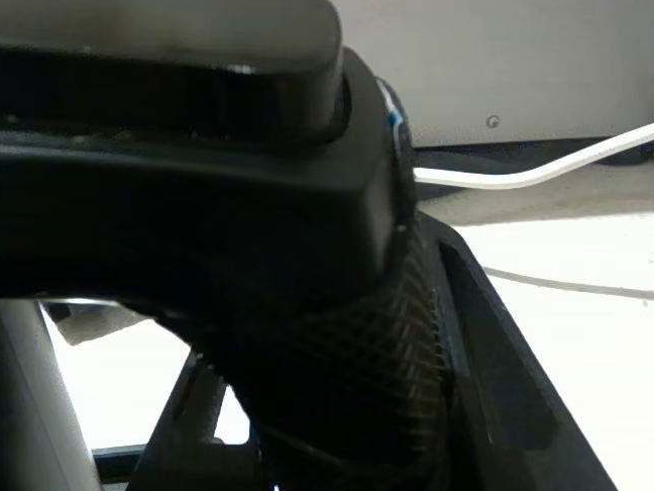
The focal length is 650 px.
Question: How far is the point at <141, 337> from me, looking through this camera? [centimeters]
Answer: 31.2

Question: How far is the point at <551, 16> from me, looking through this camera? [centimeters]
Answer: 38.9

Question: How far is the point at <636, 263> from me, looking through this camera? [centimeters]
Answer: 39.0

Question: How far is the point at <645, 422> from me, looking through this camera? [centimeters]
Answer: 29.7

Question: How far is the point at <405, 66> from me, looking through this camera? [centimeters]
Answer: 39.2

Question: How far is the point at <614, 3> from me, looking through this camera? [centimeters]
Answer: 39.0

